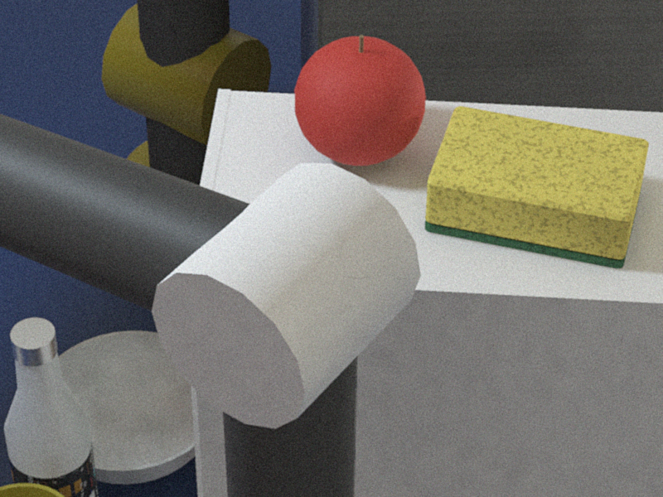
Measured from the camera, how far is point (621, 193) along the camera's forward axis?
89.1cm

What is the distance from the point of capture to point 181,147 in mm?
1508

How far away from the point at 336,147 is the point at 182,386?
512 millimetres

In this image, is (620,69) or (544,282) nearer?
(544,282)

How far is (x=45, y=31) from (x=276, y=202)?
4.172 feet

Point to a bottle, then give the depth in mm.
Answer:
(47,418), 1172 mm

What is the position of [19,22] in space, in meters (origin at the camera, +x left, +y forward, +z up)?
(0.335, 1.810, 0.242)

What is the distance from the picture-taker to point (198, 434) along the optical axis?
0.983m

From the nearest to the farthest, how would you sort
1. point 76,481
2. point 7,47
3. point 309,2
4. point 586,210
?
point 586,210 → point 76,481 → point 309,2 → point 7,47

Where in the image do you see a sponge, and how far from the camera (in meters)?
[536, 186], 0.894 meters

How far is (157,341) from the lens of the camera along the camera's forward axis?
139.7cm

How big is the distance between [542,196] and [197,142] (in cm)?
66.2

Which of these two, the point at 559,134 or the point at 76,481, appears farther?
the point at 76,481

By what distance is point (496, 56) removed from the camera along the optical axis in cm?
122.5

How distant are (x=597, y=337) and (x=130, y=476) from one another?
0.508 m

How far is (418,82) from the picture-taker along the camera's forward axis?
0.937 meters

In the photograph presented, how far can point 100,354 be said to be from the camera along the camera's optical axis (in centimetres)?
139.8

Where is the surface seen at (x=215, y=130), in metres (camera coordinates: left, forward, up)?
(0.068, 0.984, 0.069)

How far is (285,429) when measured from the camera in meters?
0.600
